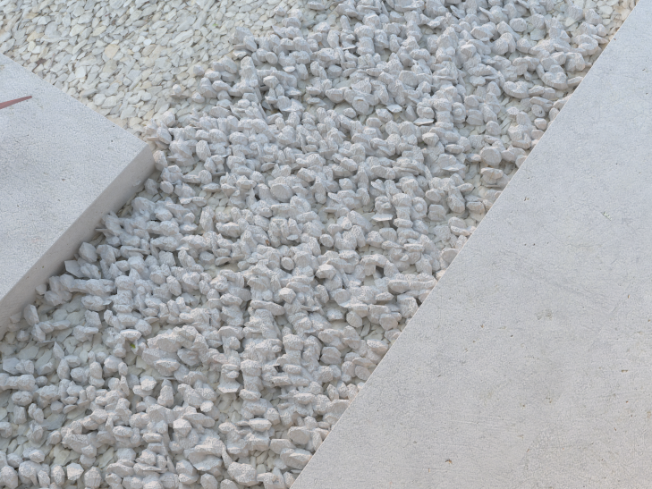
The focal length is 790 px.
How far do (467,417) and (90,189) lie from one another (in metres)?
1.11

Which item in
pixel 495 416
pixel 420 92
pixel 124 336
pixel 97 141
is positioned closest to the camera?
pixel 495 416

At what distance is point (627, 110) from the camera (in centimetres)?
222

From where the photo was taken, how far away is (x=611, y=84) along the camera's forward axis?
2.27 metres

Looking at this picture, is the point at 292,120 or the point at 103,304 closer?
the point at 103,304

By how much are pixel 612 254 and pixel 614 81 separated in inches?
21.8

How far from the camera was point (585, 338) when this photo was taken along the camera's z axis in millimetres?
1905

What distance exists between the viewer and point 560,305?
6.39 ft

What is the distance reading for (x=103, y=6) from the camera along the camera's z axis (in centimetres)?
251

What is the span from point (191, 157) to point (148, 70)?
35cm

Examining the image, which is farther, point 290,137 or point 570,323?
point 290,137

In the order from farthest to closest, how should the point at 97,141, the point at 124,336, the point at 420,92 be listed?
the point at 420,92 → the point at 97,141 → the point at 124,336

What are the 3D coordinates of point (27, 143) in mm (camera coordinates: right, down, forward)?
(-786, -263, 2134)

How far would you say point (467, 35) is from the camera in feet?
7.80

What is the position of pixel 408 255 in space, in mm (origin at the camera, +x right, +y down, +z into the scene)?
(214, 29, 2057)

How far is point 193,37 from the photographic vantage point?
2444 mm

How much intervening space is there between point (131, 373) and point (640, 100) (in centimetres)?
157

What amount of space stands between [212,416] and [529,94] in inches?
50.2

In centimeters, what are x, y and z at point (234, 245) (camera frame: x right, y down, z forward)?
(-24, 0, 206)

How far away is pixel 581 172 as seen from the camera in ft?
7.00

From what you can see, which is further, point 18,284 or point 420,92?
point 420,92

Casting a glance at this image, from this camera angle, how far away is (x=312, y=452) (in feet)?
6.03

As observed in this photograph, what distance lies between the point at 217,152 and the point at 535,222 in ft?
2.87
